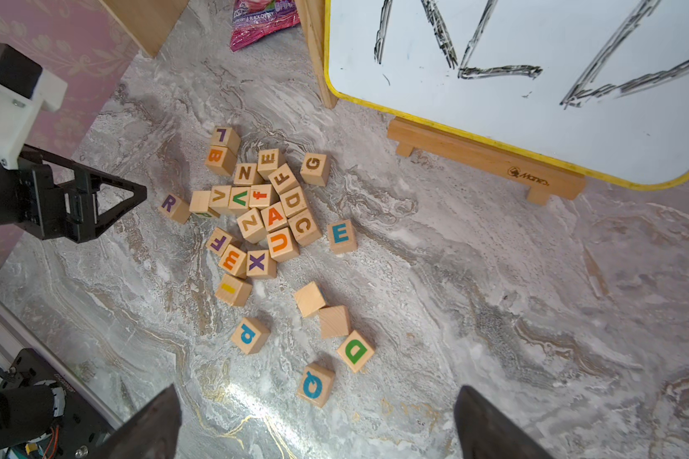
Report the distance the plain block lies ahead of the fingertips along the gripper's heading.

Roughly 17.5cm ahead of the tips.

State the lateral offset of the plain block with respect to the gripper tips.

Roughly 2.2cm right.

